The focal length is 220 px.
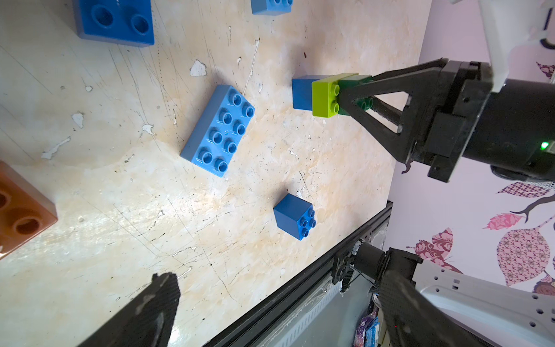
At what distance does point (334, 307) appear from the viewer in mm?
543

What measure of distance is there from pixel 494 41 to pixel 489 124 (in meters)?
0.049

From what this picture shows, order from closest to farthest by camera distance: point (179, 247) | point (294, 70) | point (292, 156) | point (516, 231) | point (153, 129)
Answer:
point (153, 129) < point (179, 247) < point (294, 70) < point (292, 156) < point (516, 231)

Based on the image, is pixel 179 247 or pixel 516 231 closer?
pixel 179 247

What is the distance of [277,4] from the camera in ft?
0.571

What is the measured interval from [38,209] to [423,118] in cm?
23.2

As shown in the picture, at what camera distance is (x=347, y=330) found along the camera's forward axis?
700 mm

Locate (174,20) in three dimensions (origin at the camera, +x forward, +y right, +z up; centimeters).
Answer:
(14.2, -6.9, 9.6)

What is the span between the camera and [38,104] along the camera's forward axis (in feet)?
0.355

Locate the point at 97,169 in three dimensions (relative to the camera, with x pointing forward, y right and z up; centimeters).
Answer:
(13.3, -11.0, 0.2)

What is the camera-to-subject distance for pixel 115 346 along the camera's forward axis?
2.48 inches

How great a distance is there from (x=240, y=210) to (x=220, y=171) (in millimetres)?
71

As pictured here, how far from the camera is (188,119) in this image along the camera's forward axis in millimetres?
167

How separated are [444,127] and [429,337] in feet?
0.409

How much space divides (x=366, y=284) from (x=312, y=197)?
0.555 m

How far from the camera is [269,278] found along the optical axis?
30.8 centimetres

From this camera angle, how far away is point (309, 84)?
22.9 cm

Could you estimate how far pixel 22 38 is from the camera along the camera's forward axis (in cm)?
9.9

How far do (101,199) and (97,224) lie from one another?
0.052 ft

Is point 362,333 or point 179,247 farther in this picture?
point 362,333

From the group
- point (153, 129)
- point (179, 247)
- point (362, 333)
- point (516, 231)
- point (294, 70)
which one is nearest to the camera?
point (153, 129)

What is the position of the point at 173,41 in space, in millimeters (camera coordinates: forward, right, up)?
(145, -71, 85)

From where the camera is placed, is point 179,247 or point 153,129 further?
point 179,247
